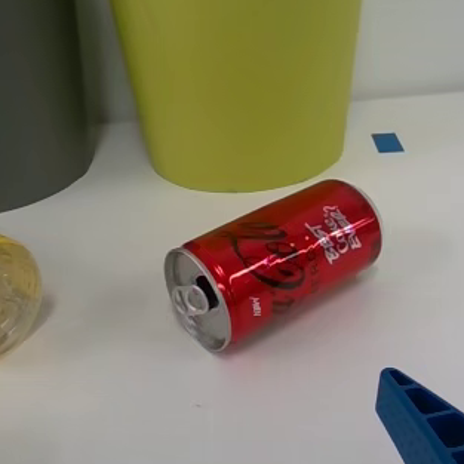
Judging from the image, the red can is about 11.2 centimetres long.
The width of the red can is 5.0 centimetres.
